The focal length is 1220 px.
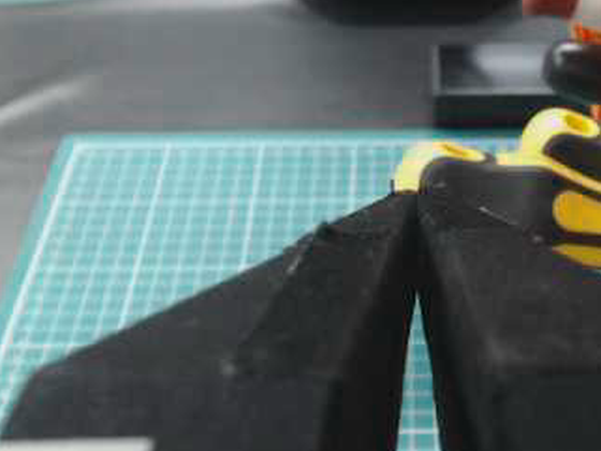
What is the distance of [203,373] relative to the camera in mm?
88

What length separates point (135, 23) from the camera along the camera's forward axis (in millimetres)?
705

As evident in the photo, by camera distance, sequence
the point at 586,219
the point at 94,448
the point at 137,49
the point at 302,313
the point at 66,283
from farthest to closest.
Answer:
the point at 137,49, the point at 66,283, the point at 586,219, the point at 302,313, the point at 94,448

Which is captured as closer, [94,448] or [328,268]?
[94,448]

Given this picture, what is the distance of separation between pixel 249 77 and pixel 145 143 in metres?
0.07

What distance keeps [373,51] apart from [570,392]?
0.58m

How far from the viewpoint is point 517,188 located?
29.4 centimetres

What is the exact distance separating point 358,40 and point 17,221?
8.23 inches

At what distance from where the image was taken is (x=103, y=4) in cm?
72.5

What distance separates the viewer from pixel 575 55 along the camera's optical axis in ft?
1.20

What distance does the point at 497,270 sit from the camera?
4.41 inches

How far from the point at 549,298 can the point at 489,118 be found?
1.662ft

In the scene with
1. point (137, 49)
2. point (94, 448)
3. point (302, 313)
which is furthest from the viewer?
point (137, 49)

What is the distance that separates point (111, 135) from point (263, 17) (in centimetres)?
12.6

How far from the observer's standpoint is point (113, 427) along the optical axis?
0.259ft

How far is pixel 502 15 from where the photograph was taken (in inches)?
26.43

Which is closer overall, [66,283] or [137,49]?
[66,283]

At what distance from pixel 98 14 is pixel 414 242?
60.5 centimetres

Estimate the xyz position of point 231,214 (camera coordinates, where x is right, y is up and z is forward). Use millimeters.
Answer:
(-32, 5, 569)

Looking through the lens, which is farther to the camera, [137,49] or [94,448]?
[137,49]

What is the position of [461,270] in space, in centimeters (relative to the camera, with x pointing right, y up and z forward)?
(1.5, -0.4, 11.2)

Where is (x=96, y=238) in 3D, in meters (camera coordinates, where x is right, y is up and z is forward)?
(-0.093, -0.006, 0.567)

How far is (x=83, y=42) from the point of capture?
69.7 cm
